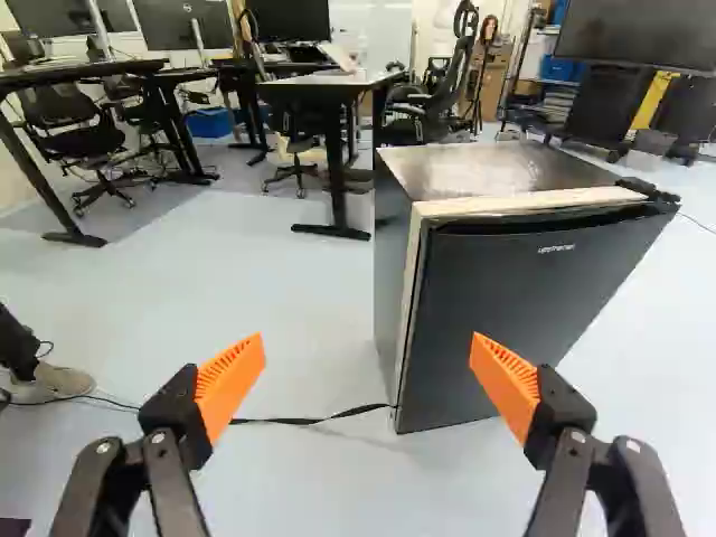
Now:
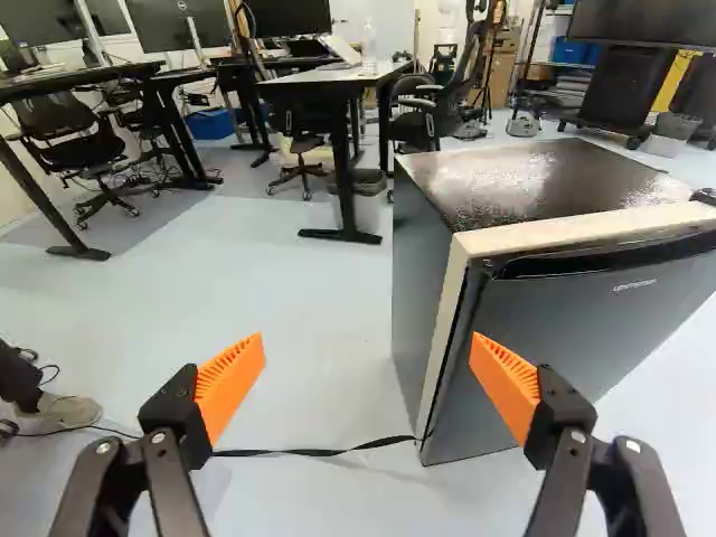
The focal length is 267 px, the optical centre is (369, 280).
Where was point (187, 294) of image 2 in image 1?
[181, 280]
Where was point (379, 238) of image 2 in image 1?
[368, 235]
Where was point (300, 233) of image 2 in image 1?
[293, 228]
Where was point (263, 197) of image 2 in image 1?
[258, 193]
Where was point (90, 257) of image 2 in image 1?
[86, 244]
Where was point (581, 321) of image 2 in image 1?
[518, 281]
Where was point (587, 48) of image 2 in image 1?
[574, 67]
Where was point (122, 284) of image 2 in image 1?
[117, 269]
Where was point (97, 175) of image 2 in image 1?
[96, 165]
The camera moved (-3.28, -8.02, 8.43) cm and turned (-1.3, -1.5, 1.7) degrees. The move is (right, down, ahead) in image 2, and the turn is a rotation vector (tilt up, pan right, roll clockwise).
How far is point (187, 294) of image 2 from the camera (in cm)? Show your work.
In image 1: (181, 280)
Lens distortion: small
With the camera's turn undone = (181, 280) rotated by (1.3, 1.5, -1.7) degrees = (191, 279)
Disparity in y = 279 − 294 = -15 px
Pixels from centre = 279 − 280 = -1 px
Depth = (focal length × move down − pixels from centre × move ahead) ÷ disparity = (267 × (-8.02) − (-1) × 8.43) ÷ (-15) = (-2141.34 − (-8.43)) ÷ (-15) = -2132.91 ÷ (-15) = 142.2 cm
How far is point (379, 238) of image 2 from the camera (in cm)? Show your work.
In image 1: (368, 235)
Lens distortion: small
With the camera's turn undone = (368, 235) rotated by (1.3, 1.5, -1.7) degrees = (374, 229)
Disparity in y = 229 − 238 = -9 px, too small to triangulate
Estimated depth ≈ 165.3 cm
